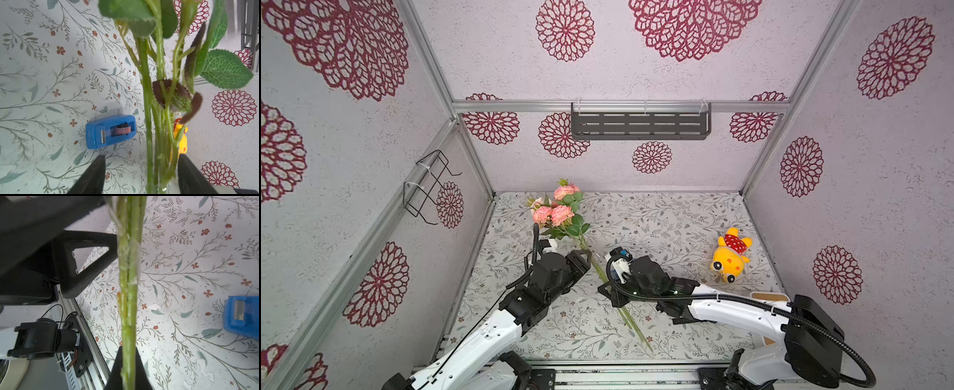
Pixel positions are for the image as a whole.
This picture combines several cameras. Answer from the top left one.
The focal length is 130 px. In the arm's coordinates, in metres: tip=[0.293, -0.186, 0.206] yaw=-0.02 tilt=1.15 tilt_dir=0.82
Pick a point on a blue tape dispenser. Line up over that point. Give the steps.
Blue tape dispenser: pixel (110, 131)
Spot straight below the gripper: (41, 143)
Gap right in the picture ≈ 0.107 m
Gap up in the picture ≈ 0.015 m
Picture right, in the arm's axes = (cos(yaw), sin(yaw)) = (cos(-0.02), sin(-0.02)) = (1.000, -0.020)
Picture up, in the arm's axes = (-sin(yaw), cos(yaw)) = (0.020, 1.000)
Move = gap right × picture right + gap up × picture up = 0.107 × (1.000, -0.020) + 0.015 × (0.020, 1.000) = (0.107, 0.013) m
Target = tip + move = (0.293, -0.186) + (0.107, 0.013) = (0.400, -0.173) m
Distance to move = √(0.107² + 0.013²) = 0.108 m
Lined up before the move (within 0.02 m)? 0.108 ≥ 0.02, so no
